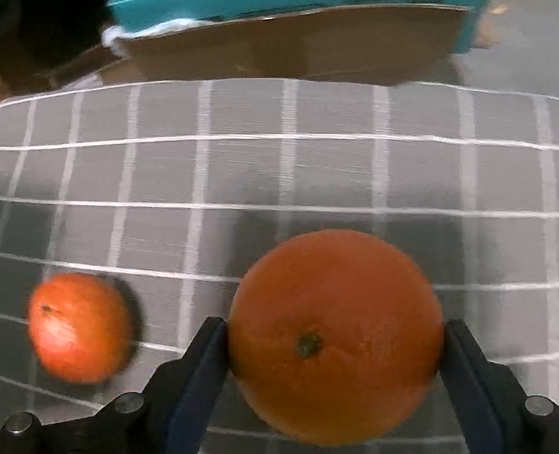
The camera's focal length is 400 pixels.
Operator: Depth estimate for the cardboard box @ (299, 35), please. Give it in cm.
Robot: 33.4 cm
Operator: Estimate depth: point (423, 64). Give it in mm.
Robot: 379 mm
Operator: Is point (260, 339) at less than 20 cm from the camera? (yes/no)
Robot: yes
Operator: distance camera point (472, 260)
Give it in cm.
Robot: 15.4 cm
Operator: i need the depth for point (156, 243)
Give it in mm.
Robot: 178 mm
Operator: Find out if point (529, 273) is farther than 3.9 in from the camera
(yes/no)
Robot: yes
